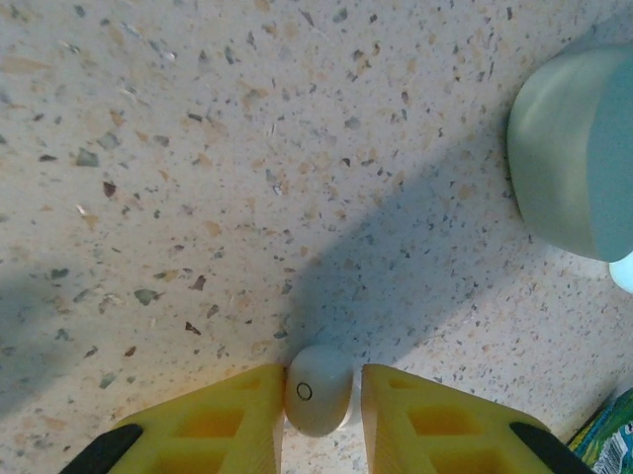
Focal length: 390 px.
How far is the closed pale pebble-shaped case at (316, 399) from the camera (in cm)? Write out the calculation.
Actual size ≈ 2.0 cm
Endpoints: (310, 436), (326, 345)
Apparent size = √((326 - 310)² + (436 - 345)²) = 92 px
Depth = focal length · actual size / apparent size = 390 · 2.0 / 92 = 8.5 cm
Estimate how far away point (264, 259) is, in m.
0.082
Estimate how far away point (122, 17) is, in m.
0.058
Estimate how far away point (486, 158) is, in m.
0.107
